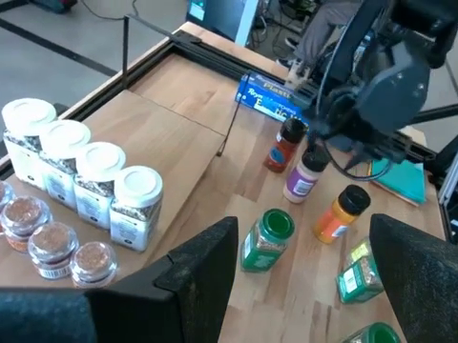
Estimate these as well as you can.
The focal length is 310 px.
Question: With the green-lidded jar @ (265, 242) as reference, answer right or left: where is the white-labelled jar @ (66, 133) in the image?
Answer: left

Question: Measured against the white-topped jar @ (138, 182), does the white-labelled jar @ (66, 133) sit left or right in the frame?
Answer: left

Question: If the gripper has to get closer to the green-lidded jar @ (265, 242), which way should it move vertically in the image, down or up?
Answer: down

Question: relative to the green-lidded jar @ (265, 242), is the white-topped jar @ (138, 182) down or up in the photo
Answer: up

